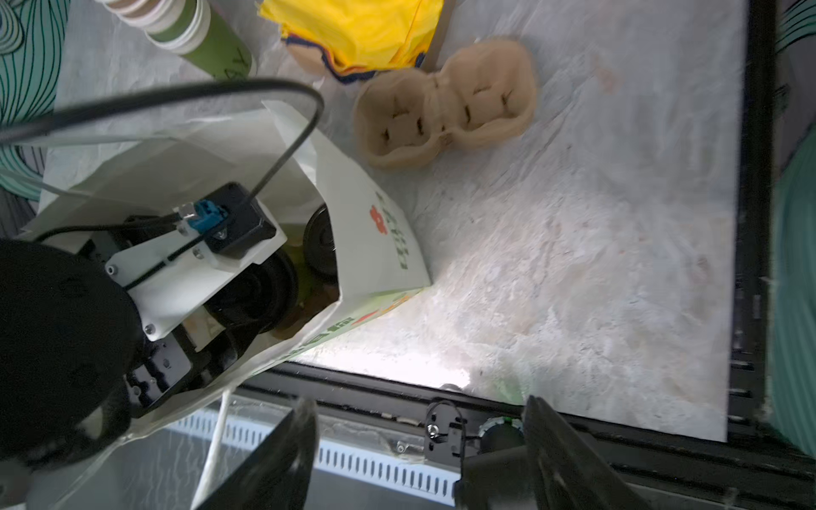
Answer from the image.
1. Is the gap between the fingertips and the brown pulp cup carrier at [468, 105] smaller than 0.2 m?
no
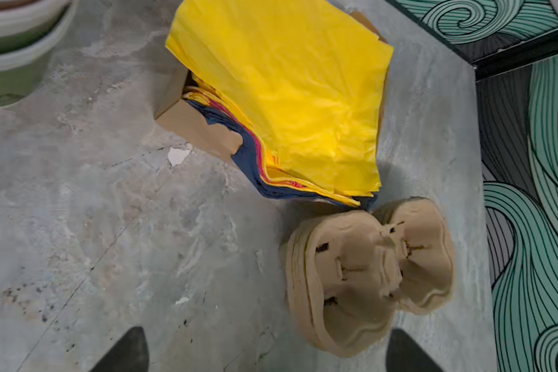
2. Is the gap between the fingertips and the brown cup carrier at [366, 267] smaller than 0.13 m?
no
